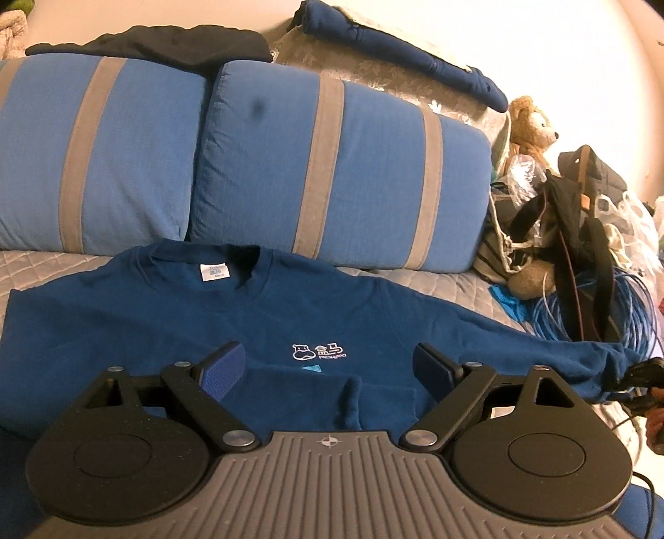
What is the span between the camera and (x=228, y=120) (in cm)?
39.6

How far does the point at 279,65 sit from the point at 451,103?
1.388 ft

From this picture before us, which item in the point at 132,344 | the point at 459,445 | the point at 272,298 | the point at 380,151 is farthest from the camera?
the point at 380,151

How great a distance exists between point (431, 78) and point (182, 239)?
589 millimetres

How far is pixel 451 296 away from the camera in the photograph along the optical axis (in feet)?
1.707

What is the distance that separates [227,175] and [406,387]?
371 millimetres

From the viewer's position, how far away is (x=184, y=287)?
0.363 m

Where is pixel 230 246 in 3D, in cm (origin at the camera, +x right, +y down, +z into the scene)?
(-14.1, -4.3, 42.6)

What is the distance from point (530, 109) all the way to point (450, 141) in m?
0.531

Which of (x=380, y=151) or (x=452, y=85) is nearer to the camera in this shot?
(x=380, y=151)

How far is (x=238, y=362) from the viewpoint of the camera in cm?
12.3

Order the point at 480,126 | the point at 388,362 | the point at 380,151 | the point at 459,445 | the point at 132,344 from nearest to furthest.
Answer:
the point at 459,445 → the point at 132,344 → the point at 388,362 → the point at 380,151 → the point at 480,126

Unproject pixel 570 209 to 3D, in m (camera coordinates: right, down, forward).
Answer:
(0.574, -0.160, 0.548)

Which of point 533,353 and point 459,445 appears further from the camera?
point 533,353

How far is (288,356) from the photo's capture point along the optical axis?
1.069 feet

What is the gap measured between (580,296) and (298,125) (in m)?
0.630

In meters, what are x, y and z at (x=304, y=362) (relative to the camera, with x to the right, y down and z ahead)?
(-0.026, 0.094, 0.326)

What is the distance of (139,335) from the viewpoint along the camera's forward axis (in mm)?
276

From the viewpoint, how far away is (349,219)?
19.54 inches

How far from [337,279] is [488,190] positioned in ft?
1.360

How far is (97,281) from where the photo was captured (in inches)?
12.51

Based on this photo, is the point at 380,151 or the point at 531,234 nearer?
the point at 380,151

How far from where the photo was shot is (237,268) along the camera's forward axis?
425 mm
